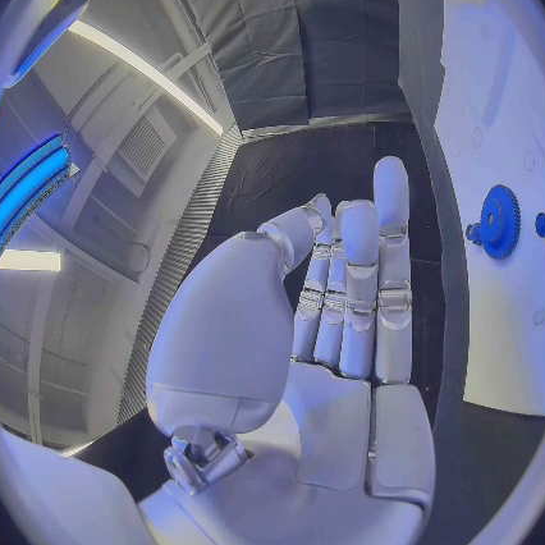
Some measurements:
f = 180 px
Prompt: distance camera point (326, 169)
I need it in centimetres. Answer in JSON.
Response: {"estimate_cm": 97.9}

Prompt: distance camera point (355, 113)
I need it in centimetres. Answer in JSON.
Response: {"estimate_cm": 95.5}

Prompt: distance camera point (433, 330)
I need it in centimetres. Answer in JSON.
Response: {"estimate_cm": 53.4}

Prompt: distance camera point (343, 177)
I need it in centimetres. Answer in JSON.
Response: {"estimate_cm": 91.4}

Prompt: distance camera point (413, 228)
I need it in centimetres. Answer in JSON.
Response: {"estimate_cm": 68.1}

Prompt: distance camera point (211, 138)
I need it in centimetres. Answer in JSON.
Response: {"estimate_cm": 185.6}

